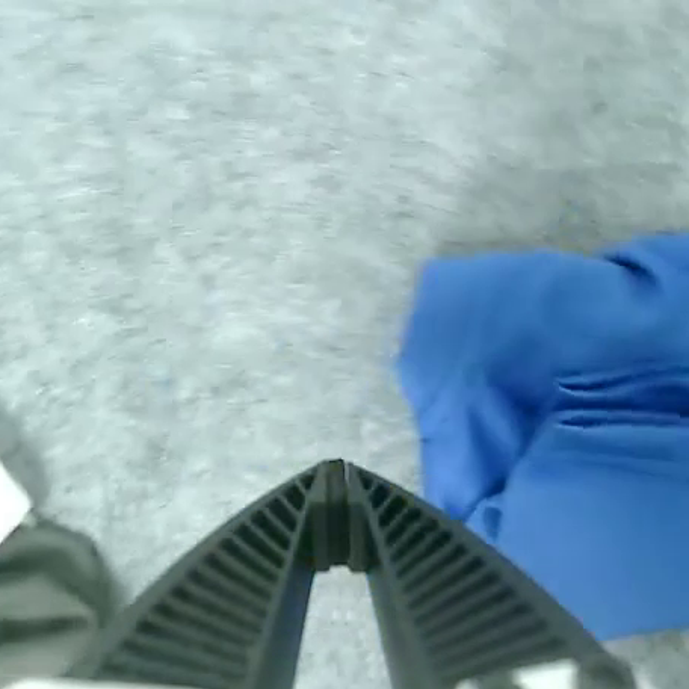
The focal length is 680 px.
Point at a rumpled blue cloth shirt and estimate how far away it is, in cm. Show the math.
Position in the image: (661, 440)
Endpoints: (630, 242), (681, 625)
Size in pixels = √((681 - 630)² + (625 - 242)²) = 386 px
True size ≈ 12.1 cm
Depth = focal length · true size / size in pixels = 680 · 12.1 / 386 = 21.3 cm
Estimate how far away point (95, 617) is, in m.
0.225
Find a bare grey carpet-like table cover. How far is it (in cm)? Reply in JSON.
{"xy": [179, 228], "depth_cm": 24.7}
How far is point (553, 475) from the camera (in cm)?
20.9
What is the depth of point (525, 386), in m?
0.207
